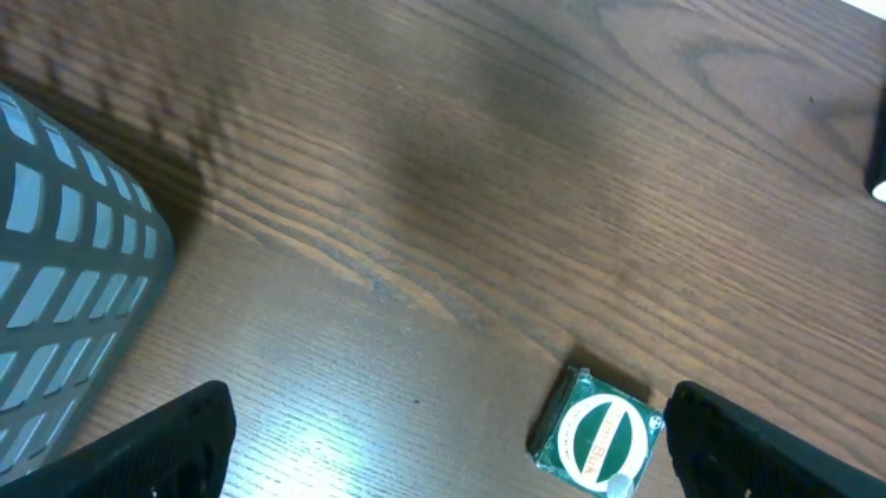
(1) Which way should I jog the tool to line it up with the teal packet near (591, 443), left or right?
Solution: Right, that's it.
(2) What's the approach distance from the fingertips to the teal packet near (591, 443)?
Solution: Estimated 4.6in.
